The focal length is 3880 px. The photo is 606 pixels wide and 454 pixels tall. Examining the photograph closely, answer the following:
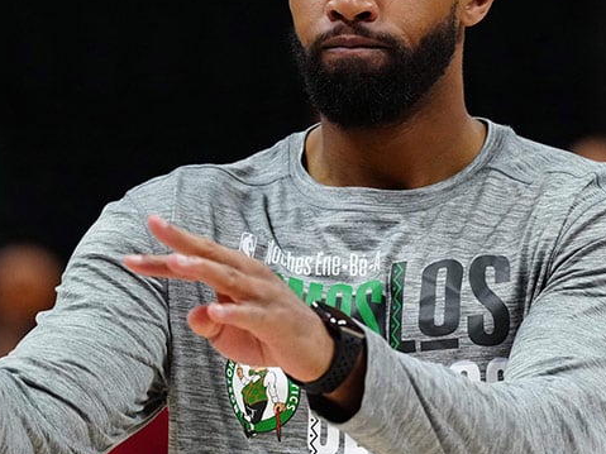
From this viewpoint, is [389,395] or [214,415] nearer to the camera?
[389,395]

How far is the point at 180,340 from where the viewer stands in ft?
20.2

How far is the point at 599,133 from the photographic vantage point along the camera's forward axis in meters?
28.9

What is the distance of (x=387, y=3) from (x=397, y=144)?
34 centimetres

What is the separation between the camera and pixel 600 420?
5.35 meters

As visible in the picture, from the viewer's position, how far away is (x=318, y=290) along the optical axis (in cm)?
608

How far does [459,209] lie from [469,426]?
4.14 ft

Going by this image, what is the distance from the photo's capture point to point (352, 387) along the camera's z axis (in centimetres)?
488

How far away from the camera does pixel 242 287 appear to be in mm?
4840

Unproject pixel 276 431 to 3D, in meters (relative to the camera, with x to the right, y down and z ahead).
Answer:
(-0.04, 0.32, 6.01)

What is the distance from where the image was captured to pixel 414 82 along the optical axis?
610 centimetres

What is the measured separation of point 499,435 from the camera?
501 cm

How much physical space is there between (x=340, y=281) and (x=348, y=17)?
1.42ft

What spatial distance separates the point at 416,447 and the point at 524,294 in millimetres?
1083

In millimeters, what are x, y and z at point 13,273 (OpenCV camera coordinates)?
(-1255, 203, 16828)

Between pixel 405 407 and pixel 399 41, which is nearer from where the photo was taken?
pixel 405 407

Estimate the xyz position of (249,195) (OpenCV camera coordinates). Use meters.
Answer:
(-0.09, -0.05, 6.45)

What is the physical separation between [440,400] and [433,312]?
3.45 ft

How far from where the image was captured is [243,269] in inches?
192

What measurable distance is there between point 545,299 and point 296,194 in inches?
29.0

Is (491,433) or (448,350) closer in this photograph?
(491,433)
